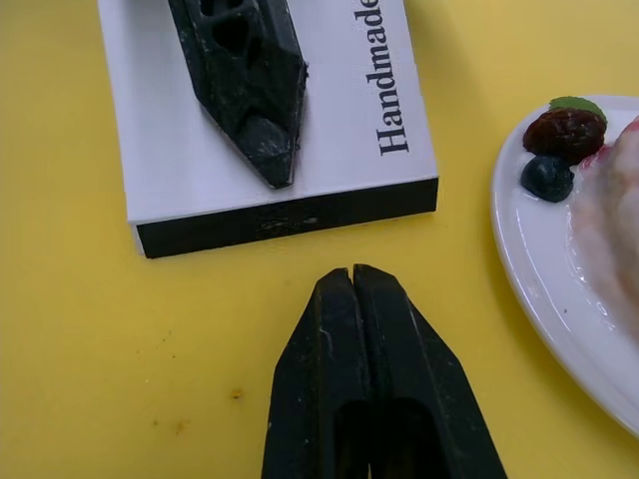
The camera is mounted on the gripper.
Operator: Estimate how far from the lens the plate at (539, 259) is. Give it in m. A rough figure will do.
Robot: 0.11 metres.
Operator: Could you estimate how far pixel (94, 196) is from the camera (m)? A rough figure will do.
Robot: 0.11 metres.
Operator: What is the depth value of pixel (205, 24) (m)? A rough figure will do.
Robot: 0.10 metres.
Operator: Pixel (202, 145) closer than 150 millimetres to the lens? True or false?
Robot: True.
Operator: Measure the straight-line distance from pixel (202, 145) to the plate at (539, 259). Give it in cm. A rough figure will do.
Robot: 10 centimetres.
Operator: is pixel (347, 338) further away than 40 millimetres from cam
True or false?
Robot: True.
